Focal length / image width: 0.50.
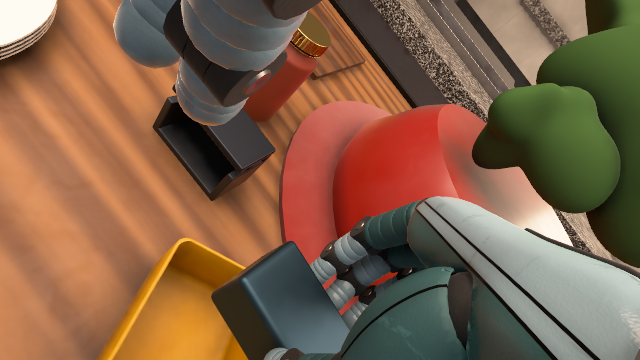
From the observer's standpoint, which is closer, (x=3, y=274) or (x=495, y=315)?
(x=495, y=315)

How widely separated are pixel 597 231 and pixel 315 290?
1.084 ft

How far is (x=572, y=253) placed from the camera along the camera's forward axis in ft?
0.223

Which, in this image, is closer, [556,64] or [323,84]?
[556,64]

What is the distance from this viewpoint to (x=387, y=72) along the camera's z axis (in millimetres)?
831

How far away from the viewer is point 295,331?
13.5 centimetres

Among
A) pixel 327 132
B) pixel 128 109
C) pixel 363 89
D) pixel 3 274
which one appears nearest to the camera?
pixel 3 274

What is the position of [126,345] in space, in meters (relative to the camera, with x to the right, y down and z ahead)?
(-0.141, 0.121, 0.240)

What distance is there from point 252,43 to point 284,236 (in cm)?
34.7

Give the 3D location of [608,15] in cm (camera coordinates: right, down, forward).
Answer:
(31.8, -18.2, 36.3)

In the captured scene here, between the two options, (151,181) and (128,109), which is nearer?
(151,181)

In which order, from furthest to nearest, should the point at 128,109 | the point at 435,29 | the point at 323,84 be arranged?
the point at 435,29 → the point at 323,84 → the point at 128,109

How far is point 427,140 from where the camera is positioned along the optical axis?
400 mm

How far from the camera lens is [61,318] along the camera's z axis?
8.93 inches

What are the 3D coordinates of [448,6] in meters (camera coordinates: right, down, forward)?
(0.603, -0.814, 1.544)

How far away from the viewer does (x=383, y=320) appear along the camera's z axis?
0.078 meters

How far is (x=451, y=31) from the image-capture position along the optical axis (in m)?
1.460

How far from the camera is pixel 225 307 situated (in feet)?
0.460

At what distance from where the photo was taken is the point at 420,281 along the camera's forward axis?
0.078 meters

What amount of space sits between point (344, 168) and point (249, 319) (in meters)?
0.327

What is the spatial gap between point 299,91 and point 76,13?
30.2 cm

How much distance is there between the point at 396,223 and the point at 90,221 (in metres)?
0.256

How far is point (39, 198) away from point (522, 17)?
2.366 metres
